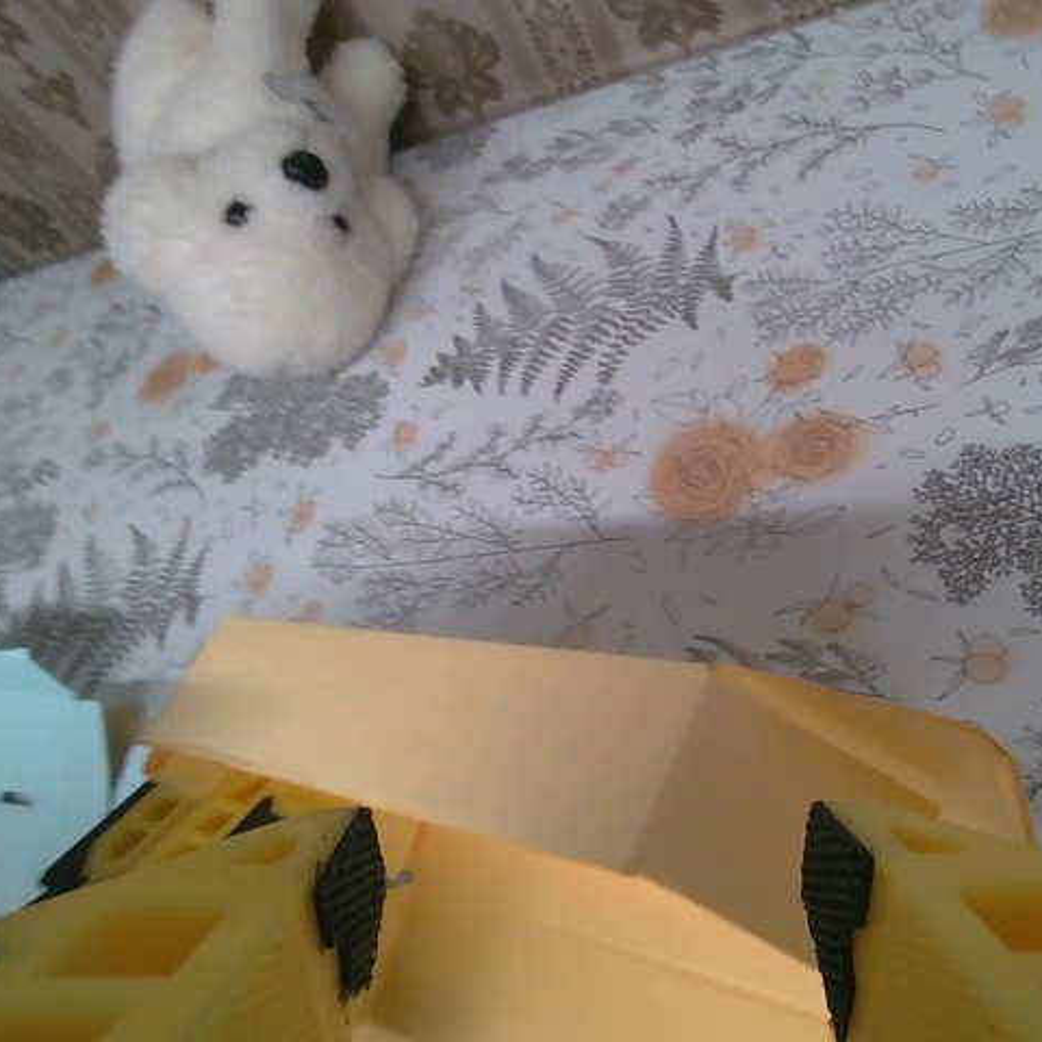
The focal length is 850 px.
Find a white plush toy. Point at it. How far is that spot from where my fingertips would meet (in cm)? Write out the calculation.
Where the fingertips would meet: pixel (594, 843), depth: about 9.3 cm
White plush toy: pixel (257, 211), depth: about 38.5 cm
Ahead = object depth - fingertip depth = 38.5 - 9.3 = 29.2 cm
Right of the fingertips: about -15.0 cm
Down from the fingertips: about -17.6 cm
Straight-line distance = sqrt(ahead^2 + right^2 + down^2) = sqrt(29.2^2 + (-15.0)^2 + (-17.6)^2) = 37.2 cm
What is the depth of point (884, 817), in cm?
8.4
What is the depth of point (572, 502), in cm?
34.4
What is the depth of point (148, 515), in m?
0.455
